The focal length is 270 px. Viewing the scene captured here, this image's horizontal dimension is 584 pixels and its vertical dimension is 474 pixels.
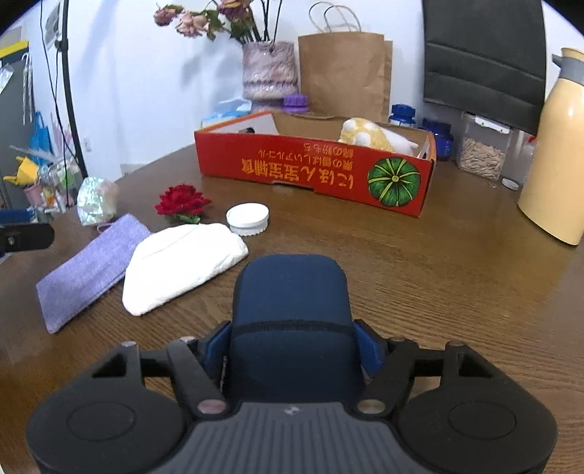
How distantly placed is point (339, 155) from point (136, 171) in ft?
1.33

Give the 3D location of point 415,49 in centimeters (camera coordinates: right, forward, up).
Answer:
(27.4, 41.5, 47.8)

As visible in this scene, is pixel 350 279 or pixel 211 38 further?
pixel 211 38

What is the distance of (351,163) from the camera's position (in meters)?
0.28

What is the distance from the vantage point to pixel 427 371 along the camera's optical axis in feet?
0.27

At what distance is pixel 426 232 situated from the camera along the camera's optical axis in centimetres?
26.2

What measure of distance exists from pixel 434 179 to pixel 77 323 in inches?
20.00

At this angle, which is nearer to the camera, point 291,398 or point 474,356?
point 474,356

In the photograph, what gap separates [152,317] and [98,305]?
5.9cm

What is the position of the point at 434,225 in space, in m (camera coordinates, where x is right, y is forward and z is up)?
(0.160, 0.275, 0.043)

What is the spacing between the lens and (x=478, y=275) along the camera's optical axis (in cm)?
20.8

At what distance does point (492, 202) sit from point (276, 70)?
0.51 m

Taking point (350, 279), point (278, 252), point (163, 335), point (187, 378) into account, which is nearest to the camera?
point (187, 378)

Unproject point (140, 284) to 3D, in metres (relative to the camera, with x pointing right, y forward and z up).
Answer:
(-0.117, 0.185, -0.016)

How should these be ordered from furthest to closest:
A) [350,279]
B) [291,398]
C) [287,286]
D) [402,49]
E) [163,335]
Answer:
[402,49], [350,279], [163,335], [287,286], [291,398]

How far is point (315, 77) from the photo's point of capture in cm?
50.6

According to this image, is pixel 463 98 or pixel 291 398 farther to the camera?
pixel 463 98

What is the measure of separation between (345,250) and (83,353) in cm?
23.0

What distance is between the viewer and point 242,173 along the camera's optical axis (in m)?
0.35

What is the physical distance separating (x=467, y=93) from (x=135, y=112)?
3.753ft

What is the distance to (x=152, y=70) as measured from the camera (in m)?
0.71

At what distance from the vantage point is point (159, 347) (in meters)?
0.16

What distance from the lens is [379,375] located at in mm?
71
